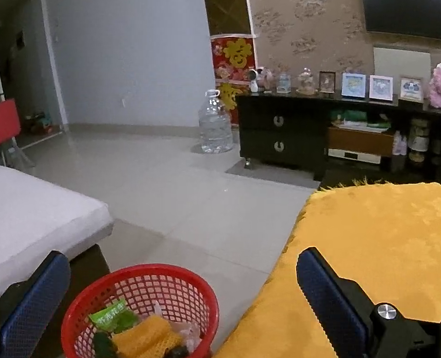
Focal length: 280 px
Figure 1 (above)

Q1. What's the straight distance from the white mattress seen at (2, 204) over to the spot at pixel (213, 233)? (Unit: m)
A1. Somewhere around 0.78 m.

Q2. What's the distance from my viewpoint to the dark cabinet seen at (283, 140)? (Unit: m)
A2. Close to 1.44 m.

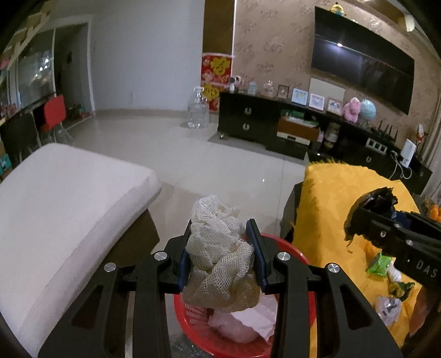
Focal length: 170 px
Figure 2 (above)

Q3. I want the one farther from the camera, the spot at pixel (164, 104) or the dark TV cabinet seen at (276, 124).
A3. My answer is the spot at pixel (164, 104).

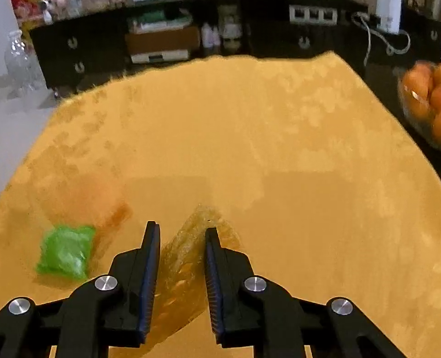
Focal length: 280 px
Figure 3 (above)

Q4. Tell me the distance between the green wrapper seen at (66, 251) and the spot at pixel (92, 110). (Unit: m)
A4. I get 0.29 m.

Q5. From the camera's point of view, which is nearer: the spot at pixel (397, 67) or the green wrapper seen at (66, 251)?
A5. The green wrapper seen at (66, 251) sits closer.

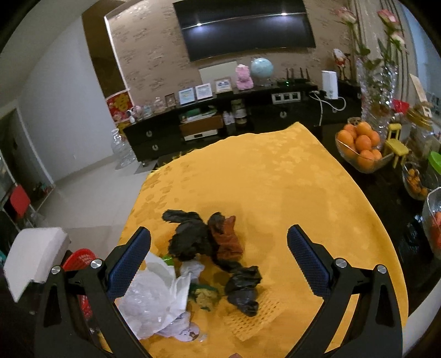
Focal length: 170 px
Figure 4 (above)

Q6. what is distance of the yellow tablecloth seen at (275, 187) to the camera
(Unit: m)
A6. 0.36 m.

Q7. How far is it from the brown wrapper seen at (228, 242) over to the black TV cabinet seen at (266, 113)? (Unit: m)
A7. Just about 1.13 m.

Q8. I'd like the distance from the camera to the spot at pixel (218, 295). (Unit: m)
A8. Roughly 0.20 m.

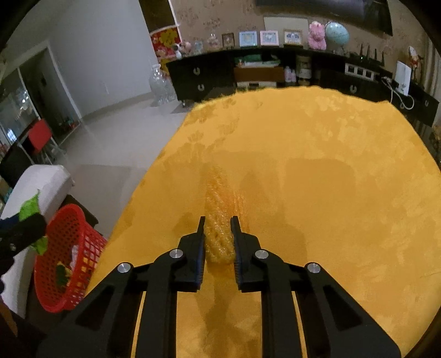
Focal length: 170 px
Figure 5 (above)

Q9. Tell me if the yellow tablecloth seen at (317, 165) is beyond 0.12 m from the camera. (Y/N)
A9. Y

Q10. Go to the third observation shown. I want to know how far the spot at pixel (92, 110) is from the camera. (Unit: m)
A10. That's 0.42 m.

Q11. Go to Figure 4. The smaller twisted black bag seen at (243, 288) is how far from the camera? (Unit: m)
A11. Estimated at 0.18 m.

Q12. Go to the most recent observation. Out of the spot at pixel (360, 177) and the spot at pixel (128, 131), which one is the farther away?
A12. The spot at pixel (128, 131) is deeper.

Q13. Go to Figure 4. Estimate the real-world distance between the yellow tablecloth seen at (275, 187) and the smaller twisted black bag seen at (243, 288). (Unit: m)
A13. It's about 0.24 m.

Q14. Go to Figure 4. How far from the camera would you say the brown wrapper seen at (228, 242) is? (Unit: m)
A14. 0.24 m or so.

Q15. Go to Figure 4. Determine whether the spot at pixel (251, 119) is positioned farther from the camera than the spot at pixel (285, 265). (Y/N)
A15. Y

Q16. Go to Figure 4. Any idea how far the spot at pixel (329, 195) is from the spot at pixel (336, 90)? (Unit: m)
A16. About 1.23 m apart.

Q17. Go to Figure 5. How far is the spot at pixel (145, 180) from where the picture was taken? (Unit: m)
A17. I'd say 0.23 m.

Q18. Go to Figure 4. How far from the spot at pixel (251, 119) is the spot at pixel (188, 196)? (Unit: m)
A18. About 0.98 m.

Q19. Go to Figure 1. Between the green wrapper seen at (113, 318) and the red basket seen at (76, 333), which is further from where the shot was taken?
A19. It's the green wrapper.

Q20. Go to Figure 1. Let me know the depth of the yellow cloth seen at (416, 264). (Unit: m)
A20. 0.34 m from the camera.

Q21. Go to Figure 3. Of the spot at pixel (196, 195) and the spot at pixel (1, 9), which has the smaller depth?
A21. That would be the spot at pixel (196, 195).

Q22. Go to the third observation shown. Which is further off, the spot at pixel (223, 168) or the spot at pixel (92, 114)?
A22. It's the spot at pixel (92, 114).

